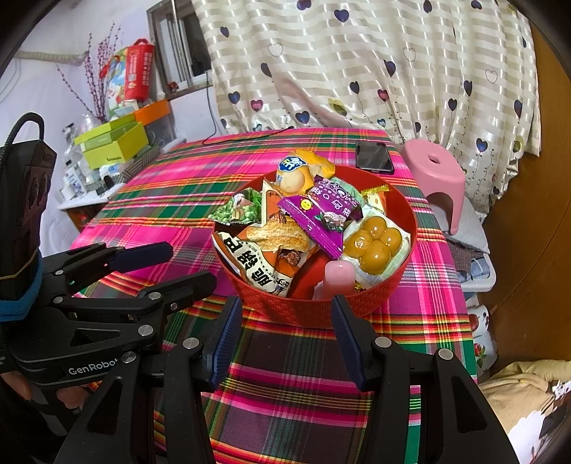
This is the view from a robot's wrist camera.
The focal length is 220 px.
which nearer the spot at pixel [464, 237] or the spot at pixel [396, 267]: the spot at pixel [396, 267]
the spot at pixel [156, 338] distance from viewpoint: 3.0 inches
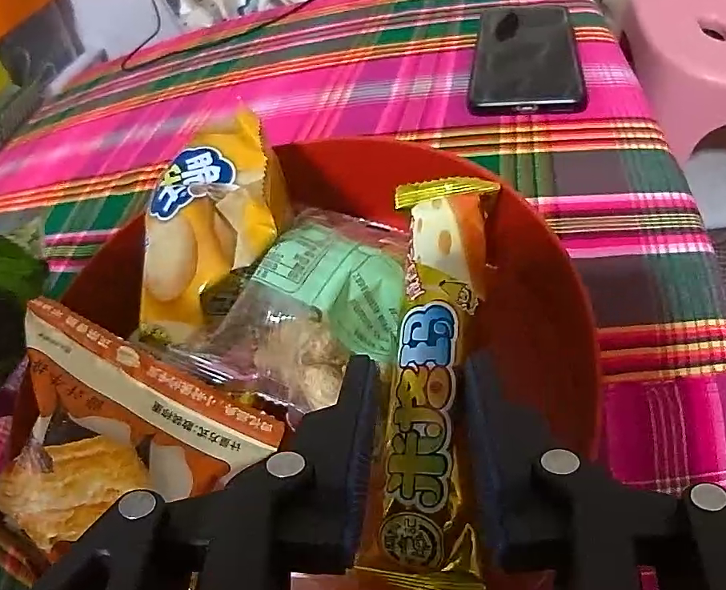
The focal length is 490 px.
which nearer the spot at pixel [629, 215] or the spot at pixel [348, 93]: the spot at pixel [629, 215]
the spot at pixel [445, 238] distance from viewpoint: 5.6 inches
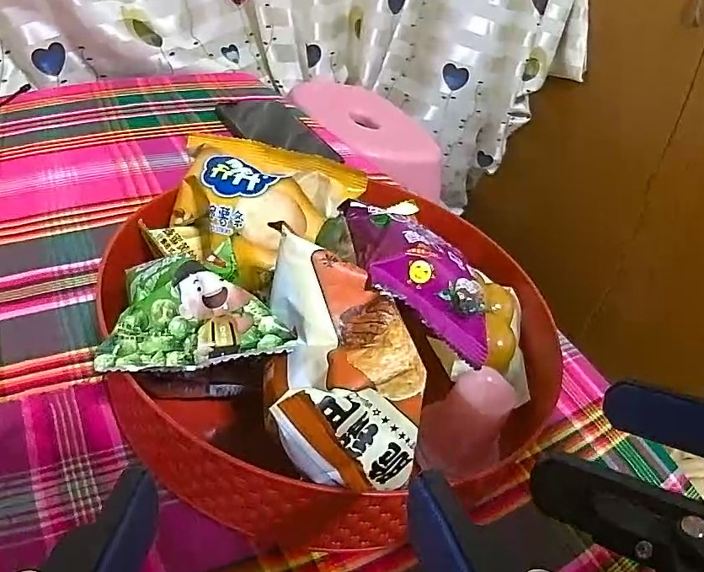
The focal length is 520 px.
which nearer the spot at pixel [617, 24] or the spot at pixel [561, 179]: the spot at pixel [617, 24]
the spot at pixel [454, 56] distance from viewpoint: 33.4 inches
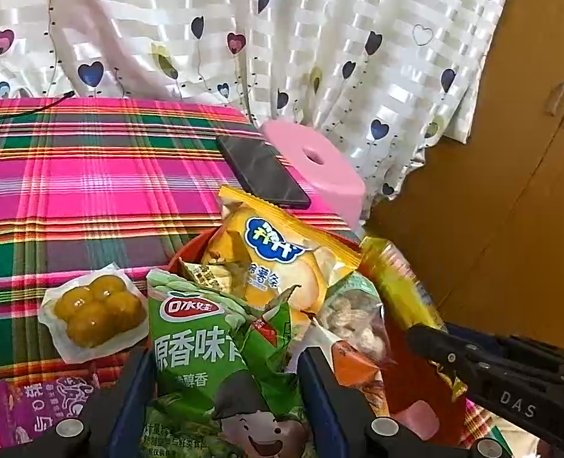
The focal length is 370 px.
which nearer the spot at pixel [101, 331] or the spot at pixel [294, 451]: the spot at pixel [294, 451]
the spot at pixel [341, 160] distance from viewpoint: 30.4 inches
